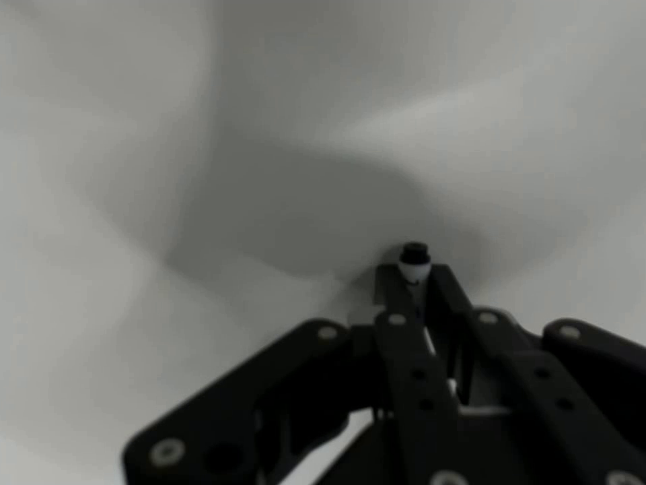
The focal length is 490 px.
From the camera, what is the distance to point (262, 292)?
17.2 centimetres

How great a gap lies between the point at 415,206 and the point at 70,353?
0.433ft

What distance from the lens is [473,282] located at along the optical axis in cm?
17.6

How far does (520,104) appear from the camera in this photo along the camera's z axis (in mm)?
155

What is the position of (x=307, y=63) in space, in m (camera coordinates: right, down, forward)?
(-0.005, -0.053, 0.147)

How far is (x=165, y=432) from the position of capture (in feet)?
0.289

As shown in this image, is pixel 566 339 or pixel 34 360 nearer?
pixel 566 339

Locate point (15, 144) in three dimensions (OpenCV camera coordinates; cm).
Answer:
(-9.3, -3.0, 15.0)

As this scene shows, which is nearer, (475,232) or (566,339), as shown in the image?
(566,339)

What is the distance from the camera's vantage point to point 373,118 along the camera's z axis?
154mm

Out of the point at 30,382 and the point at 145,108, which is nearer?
the point at 145,108

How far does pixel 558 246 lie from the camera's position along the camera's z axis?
17.3 centimetres

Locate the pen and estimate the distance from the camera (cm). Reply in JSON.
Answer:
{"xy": [415, 270], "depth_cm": 16.0}

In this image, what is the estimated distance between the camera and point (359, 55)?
0.483ft

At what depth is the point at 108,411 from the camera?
0.186 m

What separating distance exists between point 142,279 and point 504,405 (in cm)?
12.1

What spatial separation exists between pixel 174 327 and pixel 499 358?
0.376ft

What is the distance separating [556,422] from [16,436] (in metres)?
0.192
